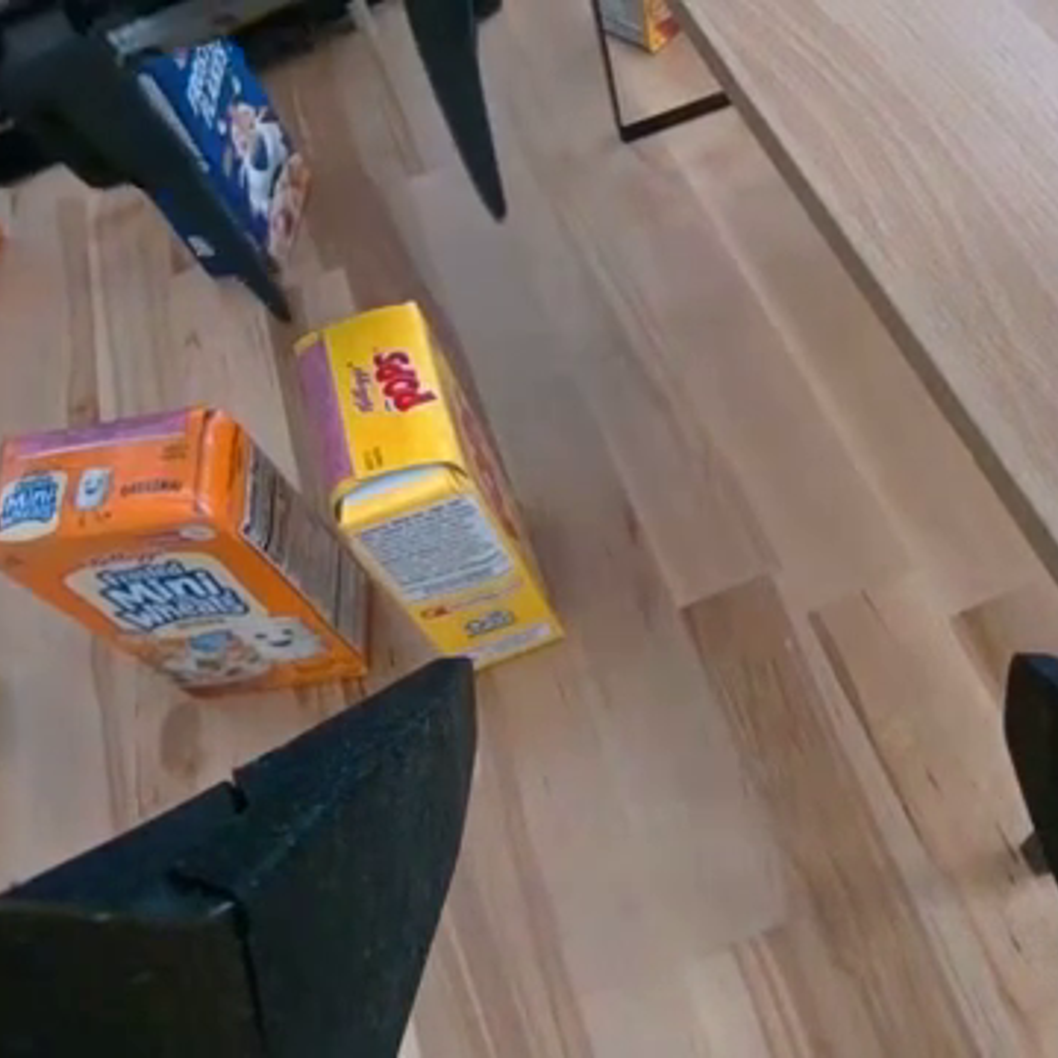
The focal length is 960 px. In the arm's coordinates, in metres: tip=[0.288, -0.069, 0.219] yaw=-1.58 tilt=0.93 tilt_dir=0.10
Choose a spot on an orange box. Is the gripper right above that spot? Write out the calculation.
Orange box: pixel (174, 545)
Going straight down, the gripper lands at: (798, 968)
Gap right in the image ≈ -0.175 m
Gap up in the image ≈ 0.102 m
Image right, in the arm's axes = (cos(yaw), sin(yaw)) = (cos(-1.58), sin(-1.58)) = (-0.009, -1.000)
Image up, in the arm's axes = (-sin(yaw), cos(yaw)) = (1.000, -0.009)
Move = gap right × image right + gap up × image up = -0.175 × (-0.009, -1.000) + 0.102 × (1.000, -0.009) = (0.104, 0.174) m
Goal = tip + move = (0.288, -0.069) + (0.104, 0.174) = (0.392, 0.105) m
Distance to move = √(0.104² + 0.174²) = 0.203 m
Lined up (within 0.02 m)? 0.203 ≥ 0.02, so no
